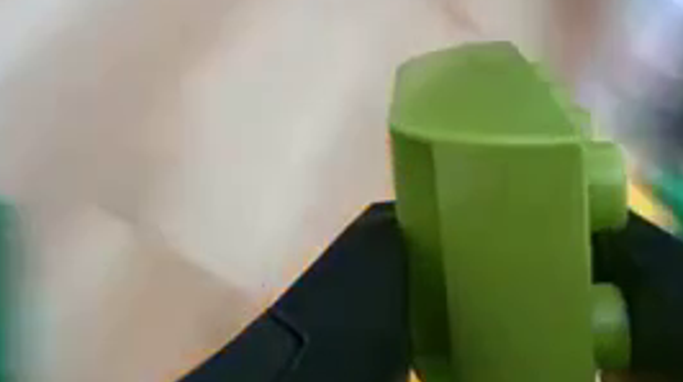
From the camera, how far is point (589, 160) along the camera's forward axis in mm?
87

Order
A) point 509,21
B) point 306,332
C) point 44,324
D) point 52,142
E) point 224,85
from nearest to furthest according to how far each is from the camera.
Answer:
1. point 306,332
2. point 44,324
3. point 52,142
4. point 224,85
5. point 509,21

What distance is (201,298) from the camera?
0.210 meters

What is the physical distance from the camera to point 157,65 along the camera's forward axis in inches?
9.50

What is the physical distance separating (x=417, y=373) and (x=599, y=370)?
0.021m

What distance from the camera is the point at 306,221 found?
0.238 m

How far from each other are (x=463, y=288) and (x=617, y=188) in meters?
0.020

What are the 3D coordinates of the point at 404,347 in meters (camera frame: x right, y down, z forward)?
(0.006, 0.015, 0.084)

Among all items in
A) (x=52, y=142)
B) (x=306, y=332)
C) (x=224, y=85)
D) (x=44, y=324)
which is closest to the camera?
(x=306, y=332)

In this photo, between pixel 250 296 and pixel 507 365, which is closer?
pixel 507 365

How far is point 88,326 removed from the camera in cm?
19.4

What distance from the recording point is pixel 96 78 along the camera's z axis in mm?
229

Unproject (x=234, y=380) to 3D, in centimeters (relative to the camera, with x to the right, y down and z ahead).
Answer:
(-0.8, 1.4, 6.5)

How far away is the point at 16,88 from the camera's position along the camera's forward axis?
21.6cm

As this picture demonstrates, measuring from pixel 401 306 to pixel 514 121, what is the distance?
2.3 cm

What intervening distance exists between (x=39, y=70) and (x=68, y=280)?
2.34 inches

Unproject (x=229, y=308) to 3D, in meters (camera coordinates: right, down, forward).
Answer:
(-0.027, 0.028, 0.213)

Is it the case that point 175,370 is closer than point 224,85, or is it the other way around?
point 175,370

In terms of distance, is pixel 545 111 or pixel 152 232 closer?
pixel 545 111

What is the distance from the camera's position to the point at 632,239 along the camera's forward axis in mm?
91

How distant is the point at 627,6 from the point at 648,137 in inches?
2.49

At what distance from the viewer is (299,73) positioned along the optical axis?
0.267 m

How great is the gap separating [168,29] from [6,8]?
4.4cm
